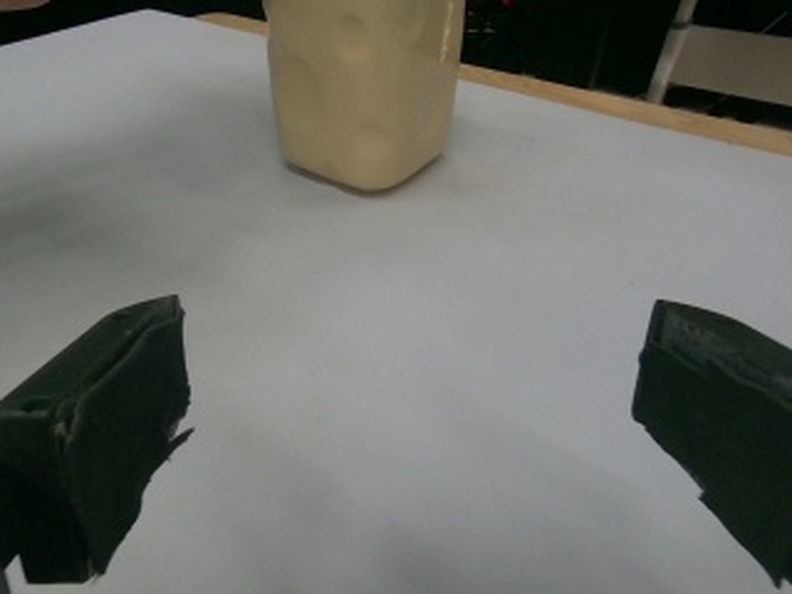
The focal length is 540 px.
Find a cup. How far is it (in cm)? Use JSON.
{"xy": [362, 53], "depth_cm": 24.0}
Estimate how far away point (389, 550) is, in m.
0.15
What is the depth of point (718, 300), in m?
0.23
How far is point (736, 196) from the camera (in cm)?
29.3
